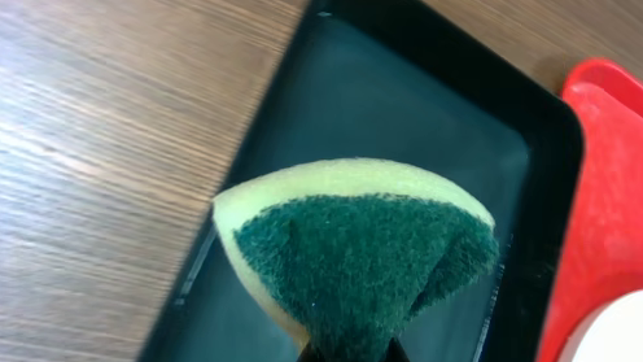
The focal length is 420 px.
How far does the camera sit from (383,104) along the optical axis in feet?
0.831

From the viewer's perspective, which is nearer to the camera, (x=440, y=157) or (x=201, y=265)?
(x=201, y=265)

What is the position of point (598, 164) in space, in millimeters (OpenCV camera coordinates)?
(214, -13, 307)

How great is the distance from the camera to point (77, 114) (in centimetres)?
20.5

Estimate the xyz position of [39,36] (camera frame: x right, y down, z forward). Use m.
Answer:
(-0.129, -0.066, 0.205)

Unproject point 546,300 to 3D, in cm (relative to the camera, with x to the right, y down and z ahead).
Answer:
(12.7, 6.7, 22.5)

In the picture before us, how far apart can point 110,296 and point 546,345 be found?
0.263 m

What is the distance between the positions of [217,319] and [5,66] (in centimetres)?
14.8

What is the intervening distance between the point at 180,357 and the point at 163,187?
0.081m

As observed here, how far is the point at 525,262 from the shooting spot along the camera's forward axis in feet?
0.812

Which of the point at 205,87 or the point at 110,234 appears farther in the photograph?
the point at 205,87

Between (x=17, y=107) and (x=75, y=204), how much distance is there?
4.9 centimetres

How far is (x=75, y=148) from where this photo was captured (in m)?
0.202

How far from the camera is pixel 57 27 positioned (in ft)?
0.683

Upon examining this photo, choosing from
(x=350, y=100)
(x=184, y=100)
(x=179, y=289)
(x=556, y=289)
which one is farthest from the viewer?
(x=556, y=289)

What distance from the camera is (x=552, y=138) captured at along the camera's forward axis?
0.867 feet

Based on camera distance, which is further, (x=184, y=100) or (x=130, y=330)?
(x=184, y=100)

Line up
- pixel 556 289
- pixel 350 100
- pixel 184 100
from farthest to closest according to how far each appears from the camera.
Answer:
pixel 556 289, pixel 350 100, pixel 184 100

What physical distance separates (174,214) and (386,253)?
15.5cm

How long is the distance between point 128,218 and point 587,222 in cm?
30.1

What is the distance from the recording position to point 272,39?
0.242 meters

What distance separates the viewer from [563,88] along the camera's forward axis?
0.295m

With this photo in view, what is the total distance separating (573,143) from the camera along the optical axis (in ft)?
0.830
